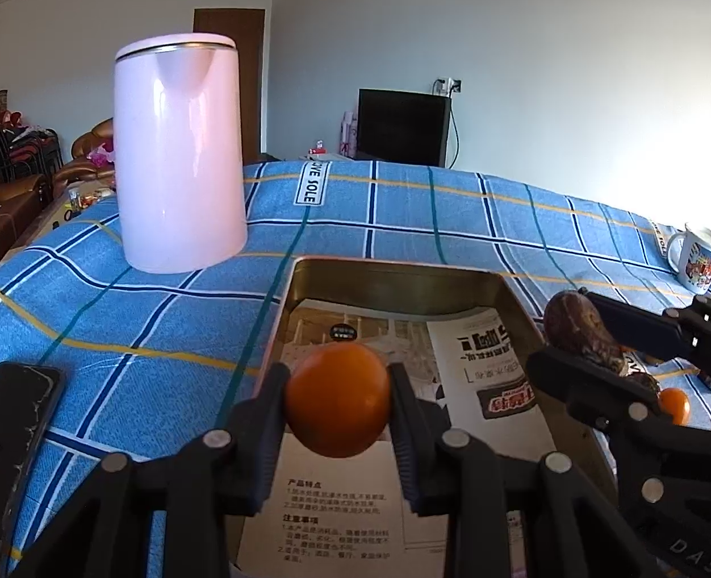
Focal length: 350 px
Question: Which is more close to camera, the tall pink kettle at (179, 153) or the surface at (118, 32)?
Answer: the tall pink kettle at (179, 153)

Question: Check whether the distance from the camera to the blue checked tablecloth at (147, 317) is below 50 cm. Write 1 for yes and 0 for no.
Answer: 1

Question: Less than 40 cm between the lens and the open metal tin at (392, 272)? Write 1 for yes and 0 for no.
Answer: 1

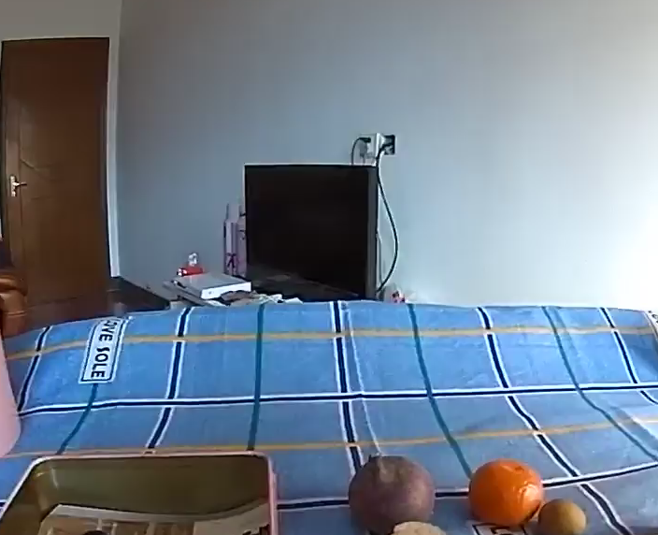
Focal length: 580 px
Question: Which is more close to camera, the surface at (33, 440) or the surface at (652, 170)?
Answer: the surface at (33, 440)

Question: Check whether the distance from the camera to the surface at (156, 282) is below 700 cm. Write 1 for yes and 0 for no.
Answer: 1

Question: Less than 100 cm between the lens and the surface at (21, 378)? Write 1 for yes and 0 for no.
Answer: 1

